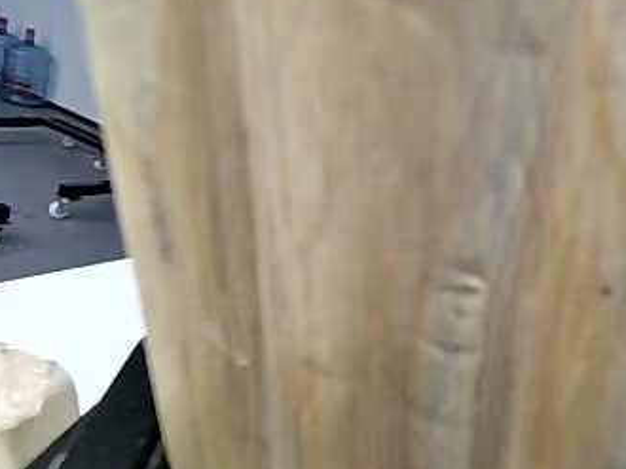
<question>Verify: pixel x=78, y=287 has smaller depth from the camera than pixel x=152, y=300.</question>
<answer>No.</answer>
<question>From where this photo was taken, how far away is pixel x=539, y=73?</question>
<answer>About 4.1 centimeters.</answer>
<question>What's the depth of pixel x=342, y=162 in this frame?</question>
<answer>About 4.7 centimeters.</answer>
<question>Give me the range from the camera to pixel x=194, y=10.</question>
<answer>About 4.6 centimeters.</answer>
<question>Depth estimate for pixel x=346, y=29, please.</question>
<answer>About 4.3 centimeters.</answer>
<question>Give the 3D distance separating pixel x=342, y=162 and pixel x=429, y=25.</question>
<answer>About 1.2 centimeters.</answer>
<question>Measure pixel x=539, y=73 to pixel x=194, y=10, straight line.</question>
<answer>About 2.6 centimeters.</answer>
